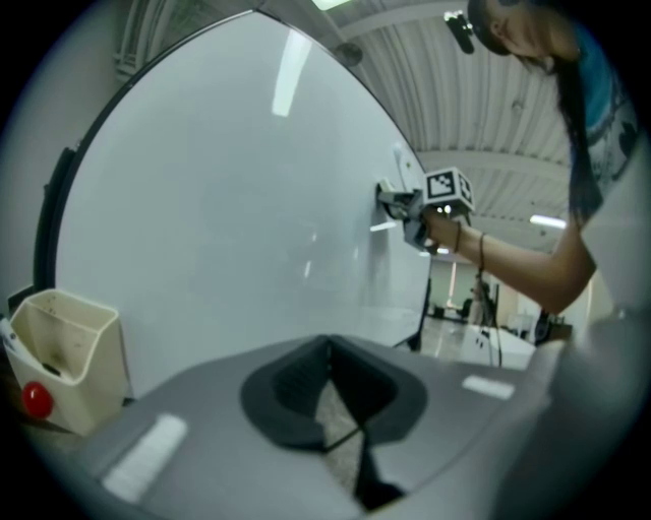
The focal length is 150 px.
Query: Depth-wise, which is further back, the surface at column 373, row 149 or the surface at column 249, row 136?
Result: the surface at column 373, row 149
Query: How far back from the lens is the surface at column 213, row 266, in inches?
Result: about 6.7 inches
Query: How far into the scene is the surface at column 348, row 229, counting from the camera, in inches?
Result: about 12.7 inches
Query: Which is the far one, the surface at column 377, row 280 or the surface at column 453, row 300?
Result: the surface at column 453, row 300
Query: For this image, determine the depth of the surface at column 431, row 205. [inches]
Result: about 9.4 inches
